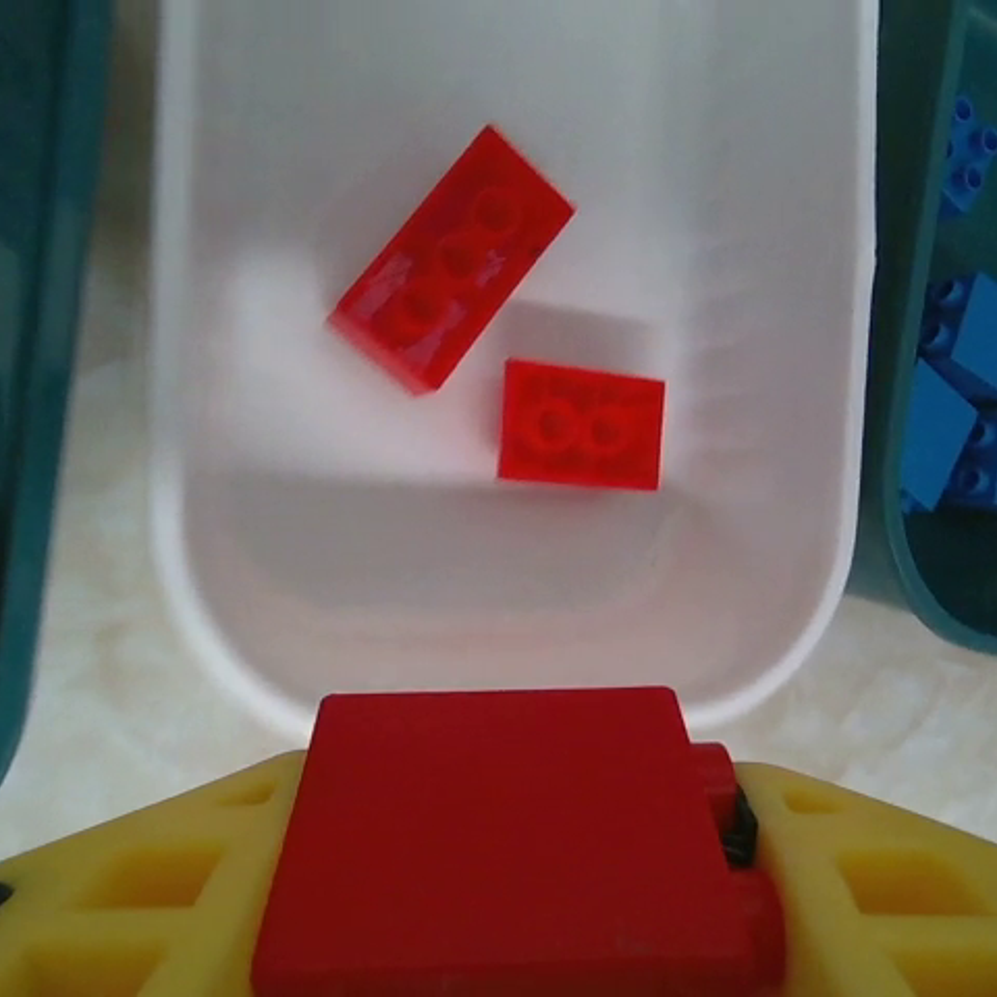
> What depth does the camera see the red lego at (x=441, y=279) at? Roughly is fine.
I'd say 204 mm.
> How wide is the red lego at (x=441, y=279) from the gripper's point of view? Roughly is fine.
About 31 mm across.
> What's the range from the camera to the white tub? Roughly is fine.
Its depth is about 220 mm.
